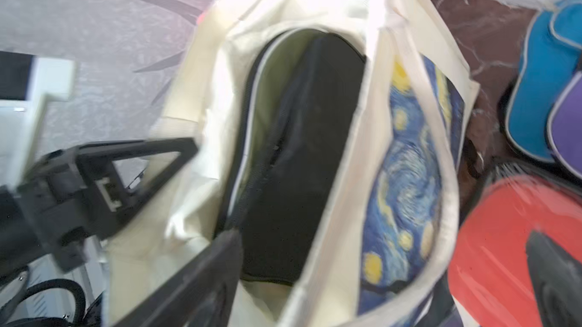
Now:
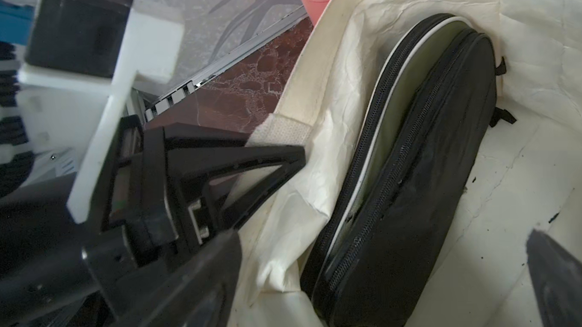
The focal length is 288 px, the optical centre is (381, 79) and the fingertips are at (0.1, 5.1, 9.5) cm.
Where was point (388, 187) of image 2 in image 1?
[267, 153]
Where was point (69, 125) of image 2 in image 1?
[3, 137]
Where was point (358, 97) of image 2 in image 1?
[233, 96]
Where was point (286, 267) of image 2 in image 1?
[184, 218]
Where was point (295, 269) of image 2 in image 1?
[196, 222]
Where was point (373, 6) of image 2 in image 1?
[237, 36]
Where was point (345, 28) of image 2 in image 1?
[215, 54]
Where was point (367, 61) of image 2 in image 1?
[242, 74]
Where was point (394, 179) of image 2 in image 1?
[270, 147]
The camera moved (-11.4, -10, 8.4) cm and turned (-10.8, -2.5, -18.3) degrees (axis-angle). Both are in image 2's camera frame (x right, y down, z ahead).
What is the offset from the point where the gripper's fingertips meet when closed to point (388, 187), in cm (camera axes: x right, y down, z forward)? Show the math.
Match in image 1: (267, 153)
Lens distortion: small
Corrected for the turn = (267, 153) rotated by (10.8, 2.5, 18.3) degrees = (275, 62)
Shift in y = 62 − 187 = -125 px
Pixels from centre = 62 − 79 = -17 px
Depth = (focal length × move down − pixels from centre × move ahead) / shift = (288 × (-10) − (-17) × 8.4) / (-125) = (-2880 − (-142.8)) / (-125) = -2737.2 / (-125) = 21.9 cm
Right of the camera ≈ 0.6 cm
Down from the camera ≈ 7.6 cm
From the fingertips = (right, down, depth) − fingertips = (0.6, 7.6, 21.9) − (0.1, 5.1, 9.5) = (0.5, 2.5, 12.4) cm
Between the fingers? no
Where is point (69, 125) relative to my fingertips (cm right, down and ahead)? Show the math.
Match in image 1: (3, 137)
Lens distortion: small
Corrected for the turn = (3, 137) rotated by (10.8, 2.5, 18.3) degrees = (38, -33)
Shift in y = -33 − 125 = -158 px
Pixels from centre = -33 − 79 = -112 px
Depth = (focal length × move down − pixels from centre × move ahead) / shift = (288 × (-10) − (-112) × 8.4) / (-158) = (-2880 − (-940.8)) / (-158) = -1939.2 / (-158) = 12.3 cm
Right of the camera ≈ -13.4 cm
Down from the camera ≈ 1.8 cm
From the fingertips = (right, down, depth) − fingertips = (-13.4, 1.8, 12.3) − (0.1, 5.1, 9.5) = (-13.5, -3.3, 2.8) cm
Between the fingers? no
